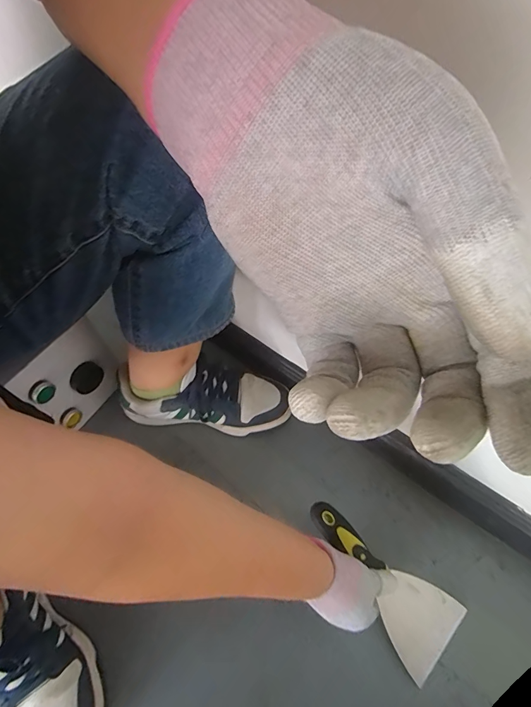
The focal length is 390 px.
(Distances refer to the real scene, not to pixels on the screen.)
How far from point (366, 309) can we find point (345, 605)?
0.341m

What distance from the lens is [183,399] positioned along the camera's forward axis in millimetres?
508

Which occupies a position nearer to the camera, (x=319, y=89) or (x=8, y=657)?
(x=319, y=89)

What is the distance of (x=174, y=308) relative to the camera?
351mm

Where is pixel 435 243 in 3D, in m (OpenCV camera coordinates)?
(0.042, -0.027, 0.097)

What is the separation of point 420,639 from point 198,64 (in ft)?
1.755

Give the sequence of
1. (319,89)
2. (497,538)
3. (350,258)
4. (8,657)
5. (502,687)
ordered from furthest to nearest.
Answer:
(497,538), (502,687), (8,657), (350,258), (319,89)

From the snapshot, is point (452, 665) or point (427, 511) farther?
point (427, 511)

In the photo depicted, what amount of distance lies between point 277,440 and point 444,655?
308 millimetres

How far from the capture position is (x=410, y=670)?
0.410 m

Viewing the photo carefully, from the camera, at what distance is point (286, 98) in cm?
9.8

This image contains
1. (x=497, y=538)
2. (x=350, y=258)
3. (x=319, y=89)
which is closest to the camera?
(x=319, y=89)

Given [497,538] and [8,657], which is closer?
[8,657]

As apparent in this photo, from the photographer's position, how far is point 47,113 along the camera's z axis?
250mm

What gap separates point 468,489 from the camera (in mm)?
467

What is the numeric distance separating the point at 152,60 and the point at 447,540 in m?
0.558

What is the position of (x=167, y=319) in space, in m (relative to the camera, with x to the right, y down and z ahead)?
(-0.092, -0.032, 0.365)

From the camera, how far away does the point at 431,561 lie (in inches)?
18.57

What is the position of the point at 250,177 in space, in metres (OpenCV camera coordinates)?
(-0.004, -0.051, 0.112)

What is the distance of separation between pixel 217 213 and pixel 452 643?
0.526 metres

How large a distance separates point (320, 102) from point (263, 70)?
2.0 centimetres

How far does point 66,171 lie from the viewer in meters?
0.252

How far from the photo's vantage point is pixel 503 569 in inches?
18.42
